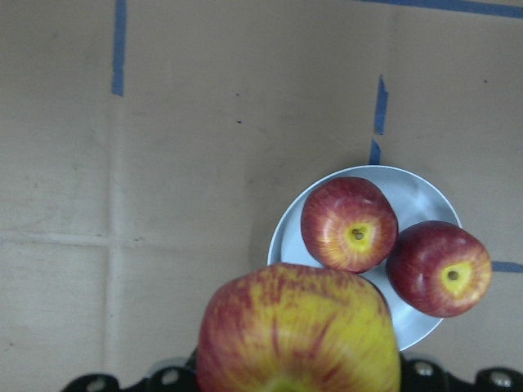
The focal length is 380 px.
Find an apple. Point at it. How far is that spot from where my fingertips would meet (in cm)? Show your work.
Where the fingertips would meet: at (291, 333), depth ≈ 16.0 cm
Apple: at (288, 327), depth ≈ 10.7 cm
Forward = object depth - fingertip depth = 10.7 - 16.0 = -5.3 cm
Right of the fingertips ≈ -0.5 cm
Down from the fingertips ≈ -2.1 cm
Distance = √(forward² + right² + down²) = √((-5.3)² + (-0.5)² + (-2.1)²) = 5.7 cm
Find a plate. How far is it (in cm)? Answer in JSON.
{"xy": [417, 200], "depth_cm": 34.8}
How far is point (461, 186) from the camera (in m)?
0.35
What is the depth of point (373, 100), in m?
0.34
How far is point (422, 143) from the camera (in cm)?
34.7
